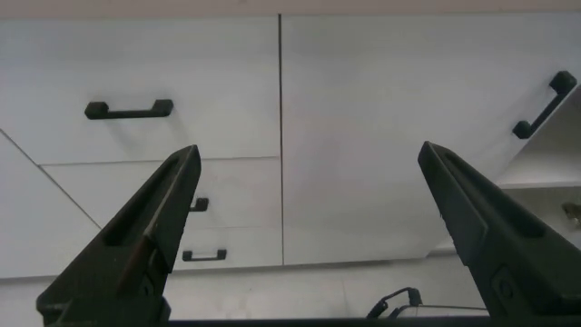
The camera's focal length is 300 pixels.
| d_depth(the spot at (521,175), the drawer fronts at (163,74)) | 0.310 metres |
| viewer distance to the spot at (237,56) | 0.322 metres |
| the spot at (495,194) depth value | 0.092 metres |
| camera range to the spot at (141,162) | 0.444 metres |
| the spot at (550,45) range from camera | 0.338 metres |
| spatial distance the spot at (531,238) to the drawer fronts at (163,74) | 0.348 metres |
